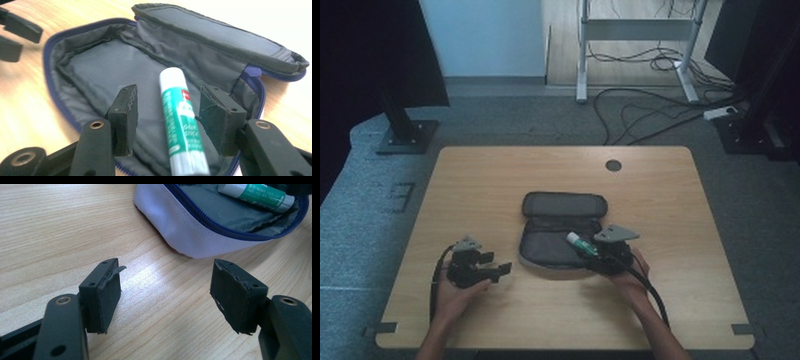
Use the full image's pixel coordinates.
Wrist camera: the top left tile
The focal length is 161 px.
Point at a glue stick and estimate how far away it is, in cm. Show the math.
Location: (180, 121)
Edge pixels: (165, 125), (195, 120)
Apparent size = √((195 - 165)² + (125 - 120)²) = 30 px
Real size ≈ 2.3 cm
Distance = focal length × real size / apparent size = 161 × 2.3 / 30 = 12.3 cm
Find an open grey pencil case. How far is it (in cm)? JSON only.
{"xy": [110, 62], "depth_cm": 19.9}
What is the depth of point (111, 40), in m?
0.225
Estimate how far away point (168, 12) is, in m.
0.240
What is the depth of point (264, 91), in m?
0.126
